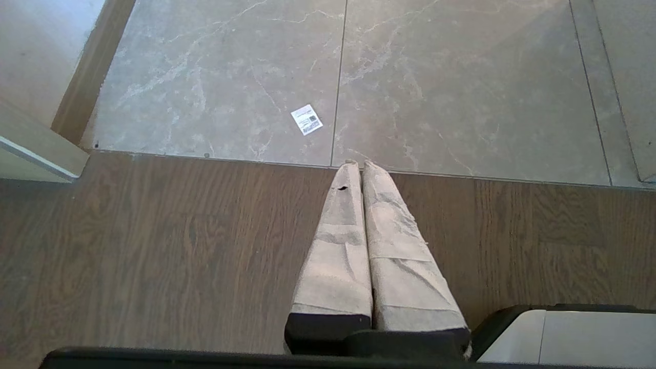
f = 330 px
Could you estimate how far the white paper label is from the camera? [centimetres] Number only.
79.2
